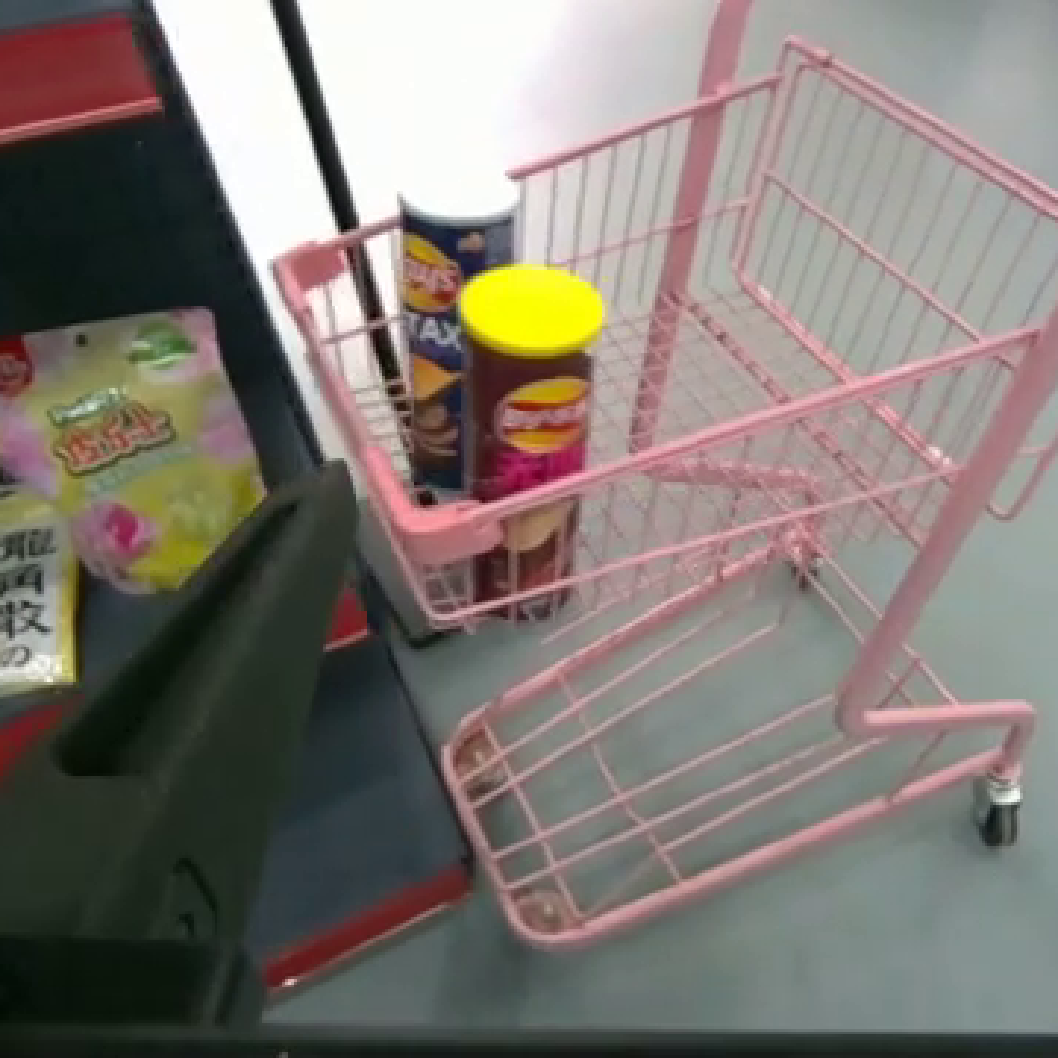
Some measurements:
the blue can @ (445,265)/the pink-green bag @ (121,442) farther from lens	the pink-green bag
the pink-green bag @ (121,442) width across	16cm
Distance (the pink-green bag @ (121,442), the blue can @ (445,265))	29cm
